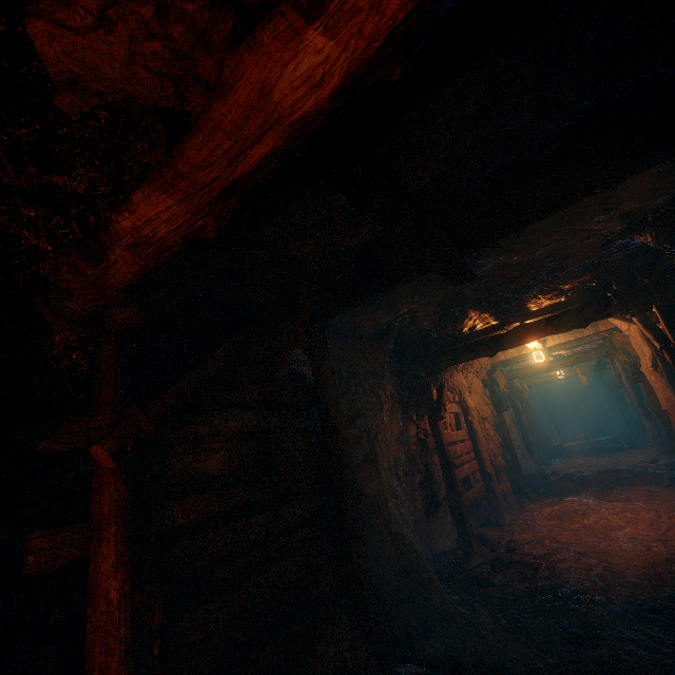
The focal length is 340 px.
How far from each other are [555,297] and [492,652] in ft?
18.5

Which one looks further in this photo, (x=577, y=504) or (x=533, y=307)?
(x=577, y=504)

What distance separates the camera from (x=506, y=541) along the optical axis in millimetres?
7320

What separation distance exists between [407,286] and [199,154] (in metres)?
3.98

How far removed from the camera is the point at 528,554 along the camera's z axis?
19.9ft

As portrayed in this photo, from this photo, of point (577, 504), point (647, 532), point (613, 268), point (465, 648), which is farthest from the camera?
point (577, 504)

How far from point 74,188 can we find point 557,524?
10237 mm

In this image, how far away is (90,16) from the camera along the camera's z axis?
1.53 meters

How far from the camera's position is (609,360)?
1405 centimetres

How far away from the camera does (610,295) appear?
5.53 m

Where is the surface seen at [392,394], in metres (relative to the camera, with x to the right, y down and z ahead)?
(1.12, 1.16, 6.80)

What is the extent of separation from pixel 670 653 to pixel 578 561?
88.1 inches

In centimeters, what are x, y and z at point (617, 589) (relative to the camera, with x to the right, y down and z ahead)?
(377, 339, 454)

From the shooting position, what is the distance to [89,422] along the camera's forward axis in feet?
7.81

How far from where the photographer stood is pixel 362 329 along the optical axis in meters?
5.99

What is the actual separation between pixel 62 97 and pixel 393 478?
5982 millimetres

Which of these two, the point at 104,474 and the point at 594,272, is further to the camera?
the point at 594,272

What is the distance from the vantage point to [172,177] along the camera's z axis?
4.97 ft

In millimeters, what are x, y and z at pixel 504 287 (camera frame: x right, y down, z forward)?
(2784, -834, 5621)

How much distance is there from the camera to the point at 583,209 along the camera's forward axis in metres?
3.87

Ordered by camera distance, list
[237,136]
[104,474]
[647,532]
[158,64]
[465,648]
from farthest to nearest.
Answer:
[647,532], [465,648], [104,474], [158,64], [237,136]

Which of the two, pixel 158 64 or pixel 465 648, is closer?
pixel 158 64

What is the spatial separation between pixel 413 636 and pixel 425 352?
478 cm
